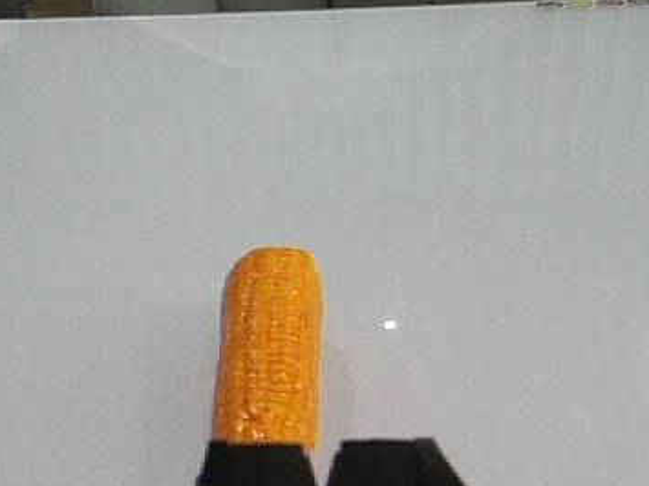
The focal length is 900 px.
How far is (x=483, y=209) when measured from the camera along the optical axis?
516 mm

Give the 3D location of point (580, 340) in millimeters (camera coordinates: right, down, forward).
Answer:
(115, 44, 406)

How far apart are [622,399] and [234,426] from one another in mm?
164

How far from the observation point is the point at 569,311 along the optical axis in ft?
1.397

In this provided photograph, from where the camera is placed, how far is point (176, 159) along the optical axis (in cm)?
58.6

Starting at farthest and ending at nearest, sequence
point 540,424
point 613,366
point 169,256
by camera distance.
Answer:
1. point 169,256
2. point 613,366
3. point 540,424

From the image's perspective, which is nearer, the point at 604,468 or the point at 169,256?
the point at 604,468

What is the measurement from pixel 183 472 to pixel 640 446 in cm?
17.5

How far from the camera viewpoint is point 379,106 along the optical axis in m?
0.658

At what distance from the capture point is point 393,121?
0.633 m

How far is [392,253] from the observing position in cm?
47.7

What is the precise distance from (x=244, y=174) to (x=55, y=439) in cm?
24.5

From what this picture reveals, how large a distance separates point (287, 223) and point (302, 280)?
0.132 meters

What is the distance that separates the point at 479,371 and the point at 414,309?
0.175 ft

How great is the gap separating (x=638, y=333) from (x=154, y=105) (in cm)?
40.1

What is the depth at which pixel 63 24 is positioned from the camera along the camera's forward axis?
2.797ft

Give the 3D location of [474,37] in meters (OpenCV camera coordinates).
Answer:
(0.130, -0.178, 0.791)

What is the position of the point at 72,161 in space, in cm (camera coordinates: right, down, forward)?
(-16.5, -5.3, 58.7)

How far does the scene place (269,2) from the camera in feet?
3.362

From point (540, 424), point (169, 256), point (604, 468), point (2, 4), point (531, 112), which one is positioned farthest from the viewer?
point (2, 4)

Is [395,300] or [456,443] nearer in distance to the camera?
[456,443]

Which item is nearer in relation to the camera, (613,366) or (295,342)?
(295,342)

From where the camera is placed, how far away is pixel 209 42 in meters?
0.797
